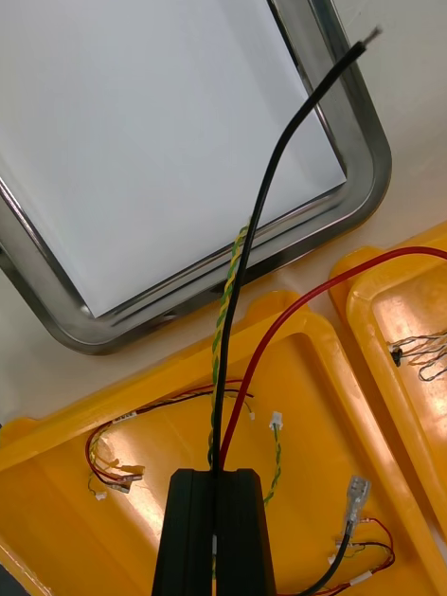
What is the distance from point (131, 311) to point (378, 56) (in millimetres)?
240

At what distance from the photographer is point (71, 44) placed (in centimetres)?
23.3

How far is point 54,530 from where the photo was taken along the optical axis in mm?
322

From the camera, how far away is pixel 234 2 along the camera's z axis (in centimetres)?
22.6

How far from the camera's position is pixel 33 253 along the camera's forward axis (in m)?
0.266

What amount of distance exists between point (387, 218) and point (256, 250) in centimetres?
10.0

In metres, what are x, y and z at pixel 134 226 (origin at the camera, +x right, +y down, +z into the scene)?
(-0.065, -0.051, 0.268)

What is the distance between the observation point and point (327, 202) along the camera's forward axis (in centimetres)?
25.7

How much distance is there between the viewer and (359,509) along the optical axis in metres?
0.338

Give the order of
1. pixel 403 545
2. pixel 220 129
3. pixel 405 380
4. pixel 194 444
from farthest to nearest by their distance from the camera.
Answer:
pixel 403 545
pixel 194 444
pixel 405 380
pixel 220 129

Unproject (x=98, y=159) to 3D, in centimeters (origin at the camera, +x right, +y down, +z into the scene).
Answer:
(-8.6, -9.5, 25.4)

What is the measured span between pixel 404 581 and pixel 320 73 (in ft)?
1.467

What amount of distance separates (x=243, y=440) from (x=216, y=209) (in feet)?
0.644

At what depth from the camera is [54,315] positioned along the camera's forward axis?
0.260 meters

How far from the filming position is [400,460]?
26.3cm

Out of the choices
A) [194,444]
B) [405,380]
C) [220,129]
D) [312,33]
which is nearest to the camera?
[312,33]

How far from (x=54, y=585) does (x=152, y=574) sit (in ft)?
0.360

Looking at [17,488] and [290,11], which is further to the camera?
[17,488]

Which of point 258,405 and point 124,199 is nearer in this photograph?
point 124,199

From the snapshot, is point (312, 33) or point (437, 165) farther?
point (437, 165)

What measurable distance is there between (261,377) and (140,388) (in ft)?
0.357

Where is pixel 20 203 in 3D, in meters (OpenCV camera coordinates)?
(-0.146, -0.068, 0.264)

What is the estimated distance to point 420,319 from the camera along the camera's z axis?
28.9 centimetres
